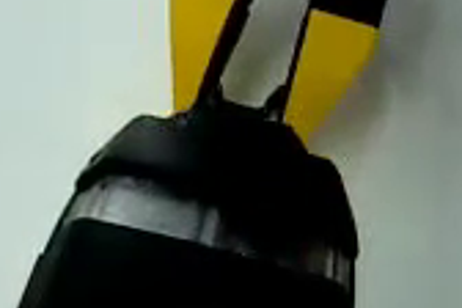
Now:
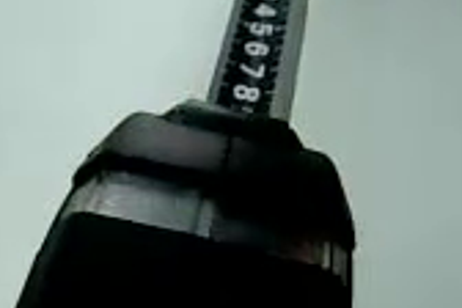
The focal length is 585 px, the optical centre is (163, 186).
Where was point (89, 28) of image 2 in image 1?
[92, 33]
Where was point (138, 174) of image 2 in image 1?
[143, 180]
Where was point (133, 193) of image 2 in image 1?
[137, 199]
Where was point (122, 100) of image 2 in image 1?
[124, 105]
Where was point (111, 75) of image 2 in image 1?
[114, 80]
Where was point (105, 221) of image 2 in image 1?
moved
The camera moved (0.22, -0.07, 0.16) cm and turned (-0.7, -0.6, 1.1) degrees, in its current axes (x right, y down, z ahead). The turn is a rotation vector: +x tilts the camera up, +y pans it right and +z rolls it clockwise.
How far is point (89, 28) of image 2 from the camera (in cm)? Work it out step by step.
Match in image 1: (92, 33)
Lens distortion: too large to triangulate
Depth by eye ≈ 21.6 cm
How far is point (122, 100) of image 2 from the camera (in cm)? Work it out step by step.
Match in image 1: (124, 105)
Lens distortion: small
With the camera's turn undone = (124, 105) rotated by (0.7, 0.6, -1.1) degrees = (128, 98)
Shift in x = 128 - 122 = 6 px, too small to triangulate
Depth by eye ≈ 19.9 cm
